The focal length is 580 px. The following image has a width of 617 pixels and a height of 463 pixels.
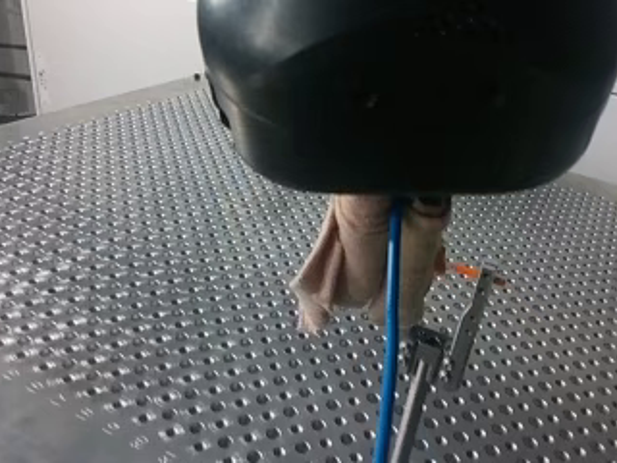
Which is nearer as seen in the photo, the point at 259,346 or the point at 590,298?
the point at 259,346

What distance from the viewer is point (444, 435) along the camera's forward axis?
35.6cm

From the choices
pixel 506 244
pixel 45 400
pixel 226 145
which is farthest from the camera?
pixel 226 145

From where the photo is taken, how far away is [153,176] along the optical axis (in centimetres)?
64.5

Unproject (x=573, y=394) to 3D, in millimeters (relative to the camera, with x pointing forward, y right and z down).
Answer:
(400, 187, 115)

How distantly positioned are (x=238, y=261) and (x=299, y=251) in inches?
2.31

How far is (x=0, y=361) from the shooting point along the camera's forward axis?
38.1 centimetres

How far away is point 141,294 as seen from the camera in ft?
1.507

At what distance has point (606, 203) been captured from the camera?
718 millimetres

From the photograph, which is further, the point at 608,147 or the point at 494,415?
the point at 608,147

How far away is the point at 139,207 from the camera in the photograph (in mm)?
580

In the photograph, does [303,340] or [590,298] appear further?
[590,298]

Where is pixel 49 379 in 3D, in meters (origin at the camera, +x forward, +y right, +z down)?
(0.371, -0.159, 0.091)

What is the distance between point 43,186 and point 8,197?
35 millimetres

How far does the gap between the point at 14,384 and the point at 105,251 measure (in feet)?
0.525

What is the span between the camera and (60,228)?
0.531 m

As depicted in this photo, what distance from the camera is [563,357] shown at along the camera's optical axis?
1.428ft

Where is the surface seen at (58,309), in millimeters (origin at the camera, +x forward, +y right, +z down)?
(432, -178, 56)

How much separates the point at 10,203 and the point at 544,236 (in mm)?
532

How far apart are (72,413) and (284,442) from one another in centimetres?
12.4

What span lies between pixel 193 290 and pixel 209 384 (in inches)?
4.32

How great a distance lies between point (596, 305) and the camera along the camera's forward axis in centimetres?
50.5

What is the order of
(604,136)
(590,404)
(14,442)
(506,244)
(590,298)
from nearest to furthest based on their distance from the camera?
(14,442) < (590,404) < (590,298) < (506,244) < (604,136)
